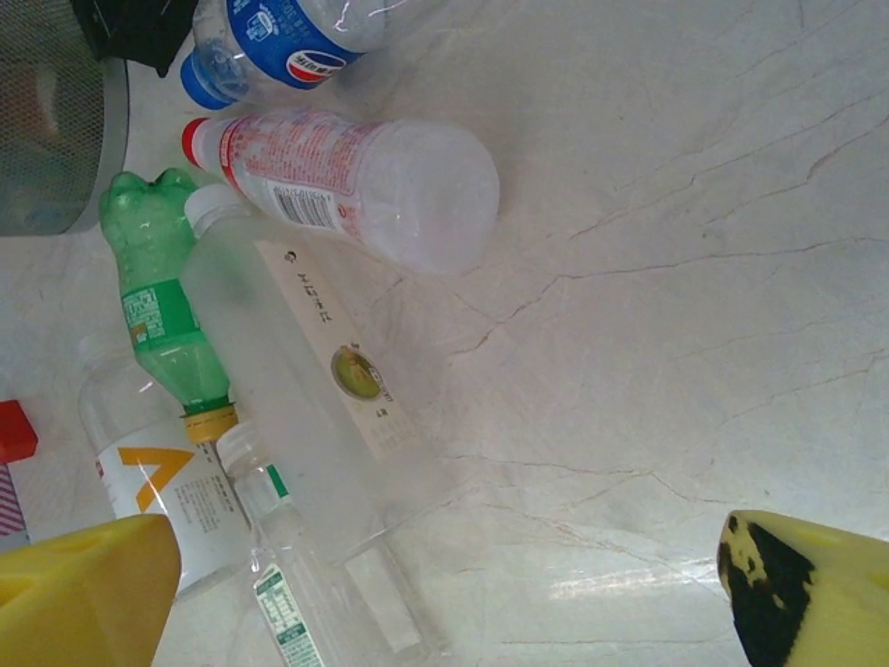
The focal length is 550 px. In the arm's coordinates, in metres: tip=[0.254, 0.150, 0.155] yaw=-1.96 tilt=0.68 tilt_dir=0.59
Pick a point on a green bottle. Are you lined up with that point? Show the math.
Green bottle: at (146, 229)
Spot straight below the gripper: (651, 391)
Gap right in the picture ≈ -0.259 m
Gap up in the picture ≈ 0.074 m
Picture right, in the arm's axes = (cos(yaw), sin(yaw)) = (cos(-1.96), sin(-1.96)) = (-0.379, -0.925)
Picture up, in the arm's axes = (-sin(yaw), cos(yaw)) = (0.925, -0.379)
Move = gap right × picture right + gap up × picture up = -0.259 × (-0.379, -0.925) + 0.074 × (0.925, -0.379) = (0.167, 0.212) m
Goal = tip + move = (0.254, 0.150) + (0.167, 0.212) = (0.421, 0.362) m
Length of the move = √(0.167² + 0.212²) = 0.270 m
Lined up (within 0.02 m)? 0.270 ≥ 0.02, so no
